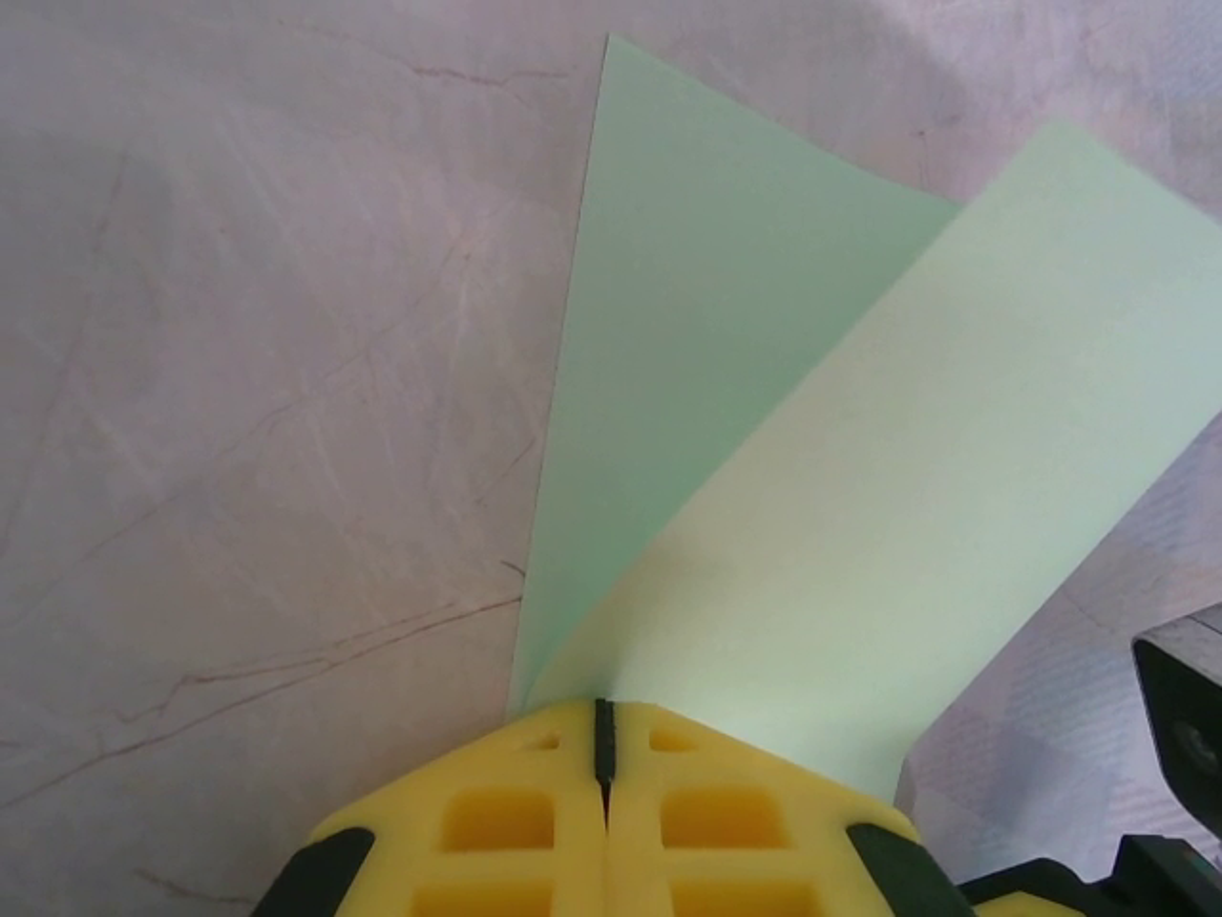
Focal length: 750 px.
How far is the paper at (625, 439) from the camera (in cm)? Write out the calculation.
Physical span ≈ 7.5 cm
Edge pixels: (515, 662), (780, 128)
Span in pixels = √((780 − 515)² + (662 − 128)²) = 596 px
Distance from the camera = focal length × physical span ÷ span in pixels = 750 × 7.5 ÷ 596 = 9.4 cm
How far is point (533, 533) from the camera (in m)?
0.084
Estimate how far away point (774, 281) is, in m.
0.099
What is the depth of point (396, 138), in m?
0.066
